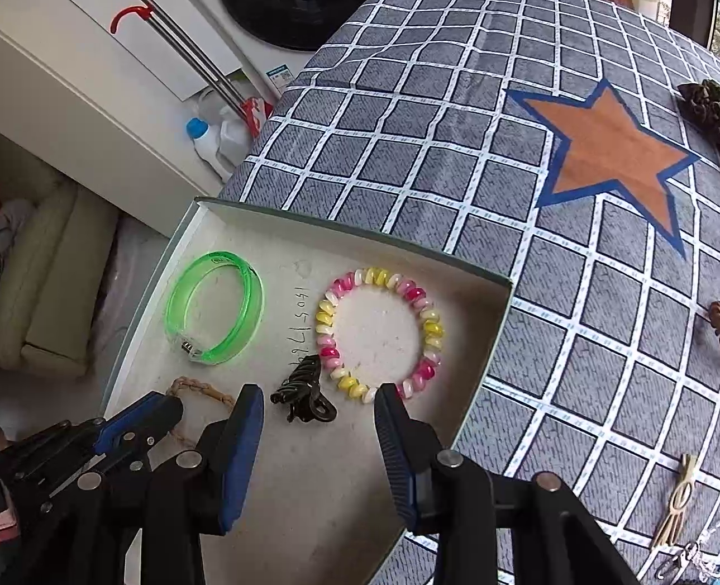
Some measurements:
Q: What's the 3D distance the spot at (98, 313) to the spot at (313, 391) (cm)? Tell me briefly.
A: Around 138.1 cm.
Q: Which is the closer of the two, the spot at (282, 396) or the spot at (392, 101)? Answer in a sentence.
A: That's the spot at (282, 396).
Q: Where along the depth axis is the spot at (579, 414), counting from the camera (cm)? Tell me briefly.
A: 13.7 cm.
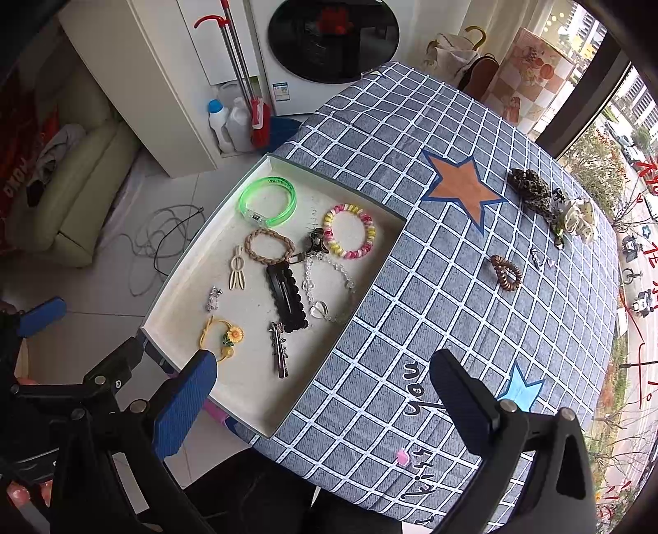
Q: What's the 3D distance the spot at (477, 230) to the spot at (474, 192) (cm)? Tell me briefly.
A: Around 7.0 cm.
Q: Which is the closer of the two, the spot at (474, 192) or the spot at (201, 174)? Answer in a sentence.
A: That's the spot at (474, 192).
Q: Where along the depth axis is the spot at (477, 230), counting from the camera (cm)? Tell me briefly.
A: 31.1 cm.
